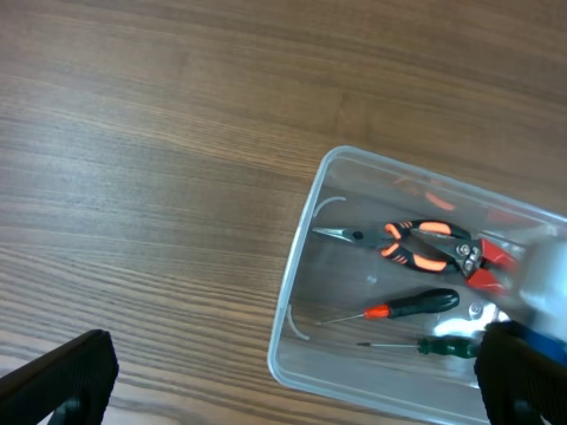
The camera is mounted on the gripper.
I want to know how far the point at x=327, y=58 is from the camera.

Approx. 40.5 cm

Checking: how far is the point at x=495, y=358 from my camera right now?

Approx. 8.5 cm

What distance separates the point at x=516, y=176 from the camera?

Approx. 41.5 cm

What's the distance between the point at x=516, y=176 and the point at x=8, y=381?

Approx. 46.9 cm

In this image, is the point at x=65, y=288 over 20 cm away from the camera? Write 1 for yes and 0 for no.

1

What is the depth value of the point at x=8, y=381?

Approx. 6.8 cm

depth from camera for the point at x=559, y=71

Approx. 43.7 cm

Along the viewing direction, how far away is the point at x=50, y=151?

Approx. 36.3 cm

